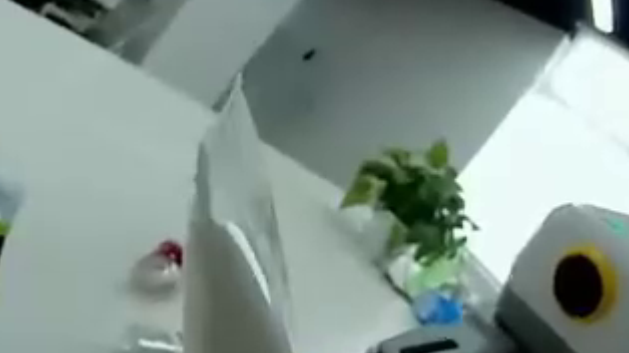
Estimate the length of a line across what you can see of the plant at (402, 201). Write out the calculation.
True size ≈ 35.5 cm
Endpoints: (388, 149), (420, 263)
Size in the image = sqrt((420 - 388)^2 + (263 - 149)^2) = 118 px
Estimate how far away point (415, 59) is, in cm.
278.2
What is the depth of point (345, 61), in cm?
312.8
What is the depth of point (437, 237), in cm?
107.1
